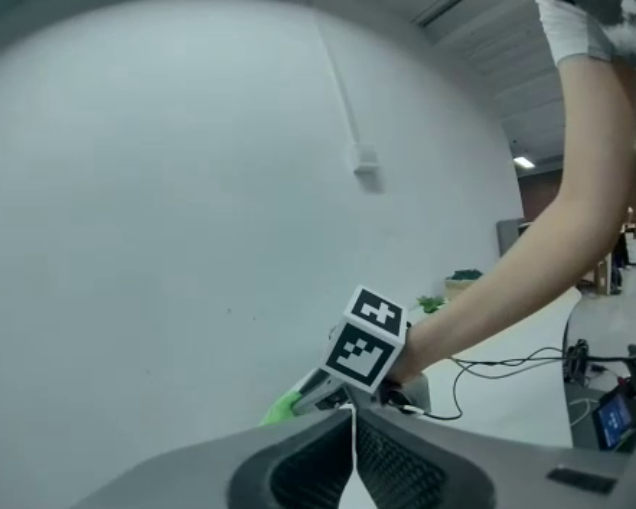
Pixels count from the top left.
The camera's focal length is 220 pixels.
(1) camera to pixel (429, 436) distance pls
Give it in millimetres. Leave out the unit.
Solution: 57
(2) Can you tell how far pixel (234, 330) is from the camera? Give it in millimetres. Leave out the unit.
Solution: 519
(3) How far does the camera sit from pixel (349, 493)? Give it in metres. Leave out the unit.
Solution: 0.172
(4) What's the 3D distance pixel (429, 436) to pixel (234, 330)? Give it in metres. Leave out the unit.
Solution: 0.542
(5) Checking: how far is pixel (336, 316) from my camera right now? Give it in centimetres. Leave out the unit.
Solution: 63.7
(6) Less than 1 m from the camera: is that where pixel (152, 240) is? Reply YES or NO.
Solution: YES
